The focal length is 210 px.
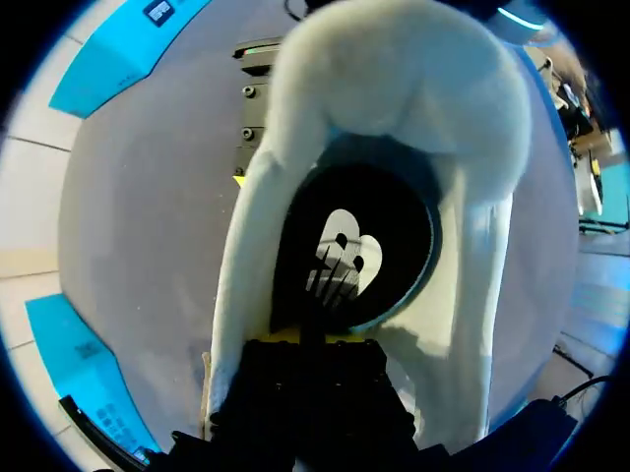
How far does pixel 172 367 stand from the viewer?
0.488ft

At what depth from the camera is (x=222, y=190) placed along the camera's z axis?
0.453ft

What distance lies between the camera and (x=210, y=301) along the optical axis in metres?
0.141

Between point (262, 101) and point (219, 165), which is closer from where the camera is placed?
point (262, 101)

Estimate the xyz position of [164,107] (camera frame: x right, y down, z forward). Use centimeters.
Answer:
(-15.8, -14.2, 14.4)

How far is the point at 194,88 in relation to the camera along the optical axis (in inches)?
5.52

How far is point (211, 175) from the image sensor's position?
0.456 ft

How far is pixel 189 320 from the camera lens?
0.472 ft

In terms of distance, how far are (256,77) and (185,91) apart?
0.498ft

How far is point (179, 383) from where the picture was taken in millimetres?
149

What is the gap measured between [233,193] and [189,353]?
14.9 cm

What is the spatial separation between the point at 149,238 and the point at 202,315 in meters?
0.086

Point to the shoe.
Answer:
[394,59]

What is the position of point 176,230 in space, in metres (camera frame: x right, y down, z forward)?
(-0.111, -0.008, 0.143)

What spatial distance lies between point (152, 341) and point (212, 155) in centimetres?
19.5

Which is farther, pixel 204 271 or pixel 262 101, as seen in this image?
pixel 204 271

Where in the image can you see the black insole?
(354, 247)

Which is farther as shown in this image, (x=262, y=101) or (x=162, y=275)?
(x=162, y=275)

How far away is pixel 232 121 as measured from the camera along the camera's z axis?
137 millimetres
